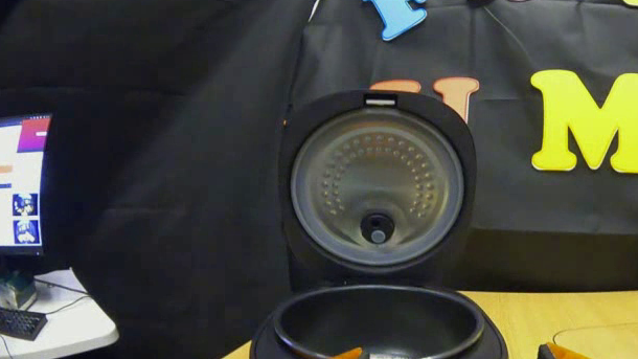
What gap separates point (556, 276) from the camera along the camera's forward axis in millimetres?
566

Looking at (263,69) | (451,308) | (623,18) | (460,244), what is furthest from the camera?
(263,69)

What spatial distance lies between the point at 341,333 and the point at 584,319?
46.5 cm

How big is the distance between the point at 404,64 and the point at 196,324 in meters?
0.979

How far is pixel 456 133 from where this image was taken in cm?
30.6

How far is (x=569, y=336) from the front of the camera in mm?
367

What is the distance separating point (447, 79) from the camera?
0.768m

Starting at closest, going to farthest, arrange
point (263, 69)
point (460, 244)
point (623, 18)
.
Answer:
point (460, 244) → point (623, 18) → point (263, 69)

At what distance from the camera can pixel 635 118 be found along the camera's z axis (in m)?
0.478

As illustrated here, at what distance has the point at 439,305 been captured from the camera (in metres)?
0.297

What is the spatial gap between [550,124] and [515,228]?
28.7cm

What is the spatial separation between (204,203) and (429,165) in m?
0.701

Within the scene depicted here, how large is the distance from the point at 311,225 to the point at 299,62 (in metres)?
0.812

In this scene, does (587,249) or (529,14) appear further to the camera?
(529,14)

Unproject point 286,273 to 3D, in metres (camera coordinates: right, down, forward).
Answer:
(-0.107, 0.294, 0.924)

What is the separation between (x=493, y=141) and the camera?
0.676 meters

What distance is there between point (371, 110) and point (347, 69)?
0.668 m

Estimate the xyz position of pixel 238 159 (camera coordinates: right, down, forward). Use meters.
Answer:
(-0.230, -0.065, 0.927)

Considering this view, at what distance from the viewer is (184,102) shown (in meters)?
0.887

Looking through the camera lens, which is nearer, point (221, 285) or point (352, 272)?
point (352, 272)

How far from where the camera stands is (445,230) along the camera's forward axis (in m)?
0.345

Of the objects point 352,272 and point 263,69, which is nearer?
point 352,272

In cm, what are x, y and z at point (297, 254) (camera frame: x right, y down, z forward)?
(-2.7, 9.3, 36.8)
